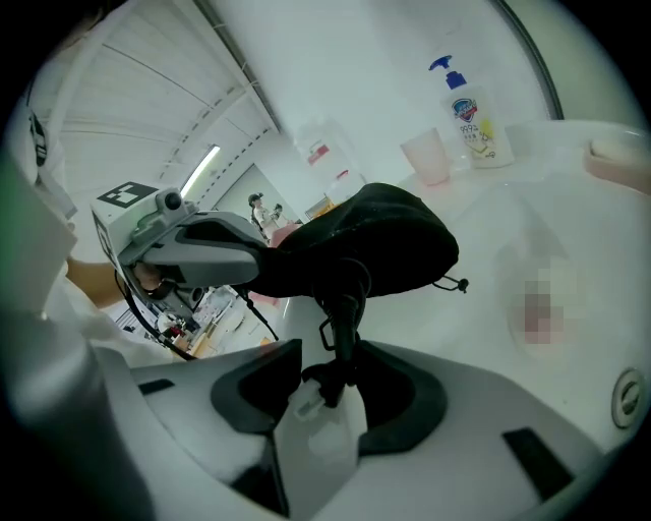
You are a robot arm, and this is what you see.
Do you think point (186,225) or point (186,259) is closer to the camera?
Looks like point (186,259).

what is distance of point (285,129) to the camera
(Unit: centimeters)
243.9 cm or so.

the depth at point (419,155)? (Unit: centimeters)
21.9 cm or so.

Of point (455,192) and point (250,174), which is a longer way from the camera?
Point (250,174) is more distant.

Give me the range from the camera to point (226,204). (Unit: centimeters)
Around 373.7 cm.

